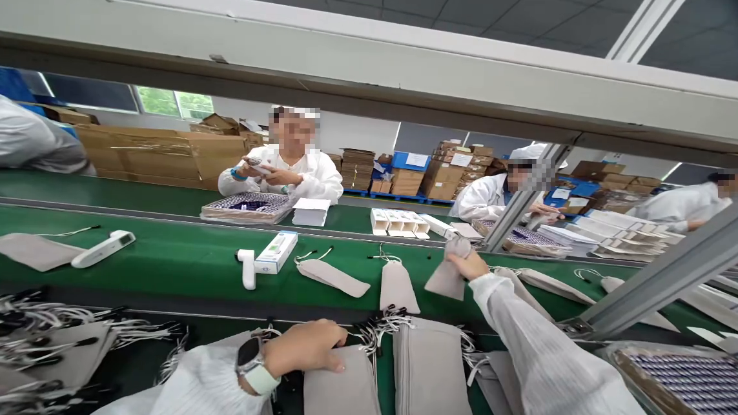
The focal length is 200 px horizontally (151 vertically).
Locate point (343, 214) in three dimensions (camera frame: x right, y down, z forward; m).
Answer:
(-0.122, 0.046, 0.975)

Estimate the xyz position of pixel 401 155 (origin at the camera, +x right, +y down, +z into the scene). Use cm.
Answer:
(50.9, -106.7, 323.7)

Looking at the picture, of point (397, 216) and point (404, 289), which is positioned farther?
point (397, 216)

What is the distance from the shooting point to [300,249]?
0.576m

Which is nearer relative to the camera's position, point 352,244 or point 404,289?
point 404,289

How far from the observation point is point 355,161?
334.8cm

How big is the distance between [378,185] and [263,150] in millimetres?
2651

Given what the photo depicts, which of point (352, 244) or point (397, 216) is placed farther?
point (397, 216)

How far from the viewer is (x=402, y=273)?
1.552 feet

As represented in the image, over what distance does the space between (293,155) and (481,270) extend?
0.914 m

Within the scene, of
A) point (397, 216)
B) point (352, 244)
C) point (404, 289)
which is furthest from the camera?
point (397, 216)

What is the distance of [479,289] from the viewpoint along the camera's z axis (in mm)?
340

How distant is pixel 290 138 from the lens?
2.890 ft

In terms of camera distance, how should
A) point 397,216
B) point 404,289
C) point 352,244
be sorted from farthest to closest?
1. point 397,216
2. point 352,244
3. point 404,289

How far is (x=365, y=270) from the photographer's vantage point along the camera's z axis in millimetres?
502

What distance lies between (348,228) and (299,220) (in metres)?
0.296

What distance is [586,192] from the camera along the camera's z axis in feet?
12.611

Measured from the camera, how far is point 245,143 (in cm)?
127.9

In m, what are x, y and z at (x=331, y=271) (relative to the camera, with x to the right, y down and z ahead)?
(-0.086, 0.196, 0.446)

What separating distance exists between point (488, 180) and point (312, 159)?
892mm

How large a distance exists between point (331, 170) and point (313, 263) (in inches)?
27.01

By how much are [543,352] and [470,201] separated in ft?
2.910

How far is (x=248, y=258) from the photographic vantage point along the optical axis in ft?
1.484
